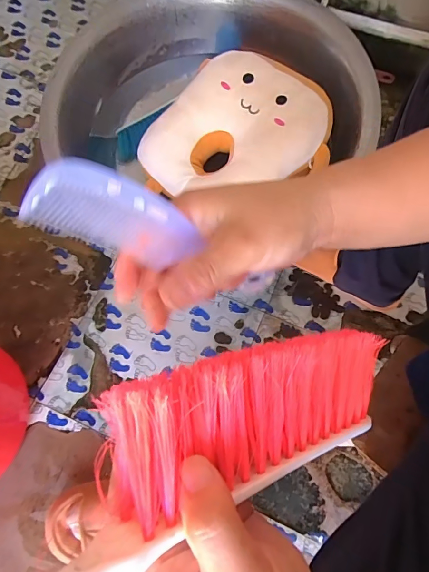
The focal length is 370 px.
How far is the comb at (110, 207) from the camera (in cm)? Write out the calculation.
Edges: (30, 184), (201, 246)
True size ≈ 9.1 cm
Size in pixels = sqrt((201 - 30)^2 + (246 - 184)^2) = 182 px
Depth = focal length * true size / size in pixels = 370 * 9.1 / 182 = 18.5 cm
